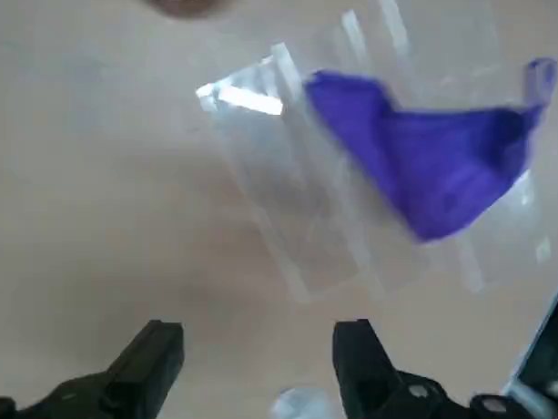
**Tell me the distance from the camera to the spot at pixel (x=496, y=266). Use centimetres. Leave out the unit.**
51.3

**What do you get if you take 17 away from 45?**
Taking 17 away from 45 leaves 28.

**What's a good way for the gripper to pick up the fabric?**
Pinch a raised fold gently.

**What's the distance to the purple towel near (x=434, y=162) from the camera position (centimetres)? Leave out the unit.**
30.5

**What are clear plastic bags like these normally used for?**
They are normally used to hold or package things while keeping them visible.

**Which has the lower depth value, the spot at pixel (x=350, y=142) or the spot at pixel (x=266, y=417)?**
spot at pixel (x=350, y=142)

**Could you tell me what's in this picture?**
A crumpled purple cloth lies on clear plastic bags on a pale surface, with two black gripper fingers at the bottom edge.

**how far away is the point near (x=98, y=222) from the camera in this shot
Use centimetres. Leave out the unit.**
43.2

